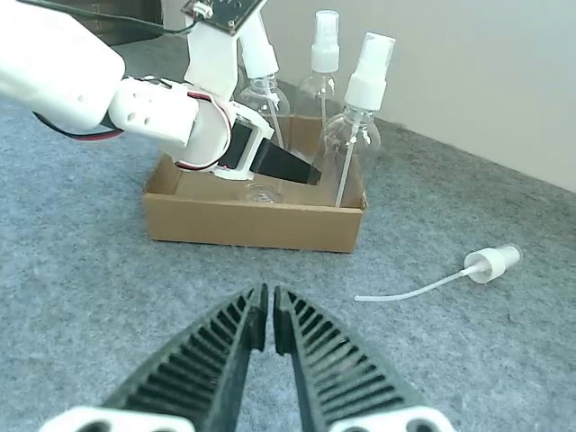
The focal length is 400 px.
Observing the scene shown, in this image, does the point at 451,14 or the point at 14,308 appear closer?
the point at 14,308

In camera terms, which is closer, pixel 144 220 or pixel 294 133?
pixel 144 220

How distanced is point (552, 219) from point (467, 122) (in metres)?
0.137

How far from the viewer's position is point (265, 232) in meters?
0.291

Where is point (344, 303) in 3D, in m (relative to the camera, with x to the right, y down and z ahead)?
(0.030, 0.057, 0.267)

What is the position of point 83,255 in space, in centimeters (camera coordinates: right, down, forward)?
(-14.9, 2.7, 28.2)

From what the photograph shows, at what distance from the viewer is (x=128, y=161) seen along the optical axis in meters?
0.382

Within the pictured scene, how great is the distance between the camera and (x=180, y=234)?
293mm

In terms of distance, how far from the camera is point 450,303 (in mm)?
275

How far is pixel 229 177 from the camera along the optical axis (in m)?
0.269

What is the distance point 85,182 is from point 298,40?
330 mm

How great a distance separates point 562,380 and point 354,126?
0.196 m

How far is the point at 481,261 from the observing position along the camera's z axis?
0.287 m

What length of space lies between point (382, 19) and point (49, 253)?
0.400 metres

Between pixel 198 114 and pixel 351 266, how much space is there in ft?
0.486

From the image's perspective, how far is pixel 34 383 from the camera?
20.8 cm

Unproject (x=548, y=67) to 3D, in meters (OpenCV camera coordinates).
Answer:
(0.231, -0.137, 0.374)

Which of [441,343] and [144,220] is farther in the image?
[144,220]

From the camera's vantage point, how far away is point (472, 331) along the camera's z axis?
0.847 ft

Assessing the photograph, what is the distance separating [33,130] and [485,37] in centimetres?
46.0

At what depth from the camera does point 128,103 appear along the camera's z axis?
19.7 cm

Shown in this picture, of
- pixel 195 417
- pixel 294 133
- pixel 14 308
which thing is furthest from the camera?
pixel 294 133

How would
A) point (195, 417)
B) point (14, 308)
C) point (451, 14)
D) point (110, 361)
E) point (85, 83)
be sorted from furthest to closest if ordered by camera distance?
point (451, 14)
point (14, 308)
point (110, 361)
point (85, 83)
point (195, 417)
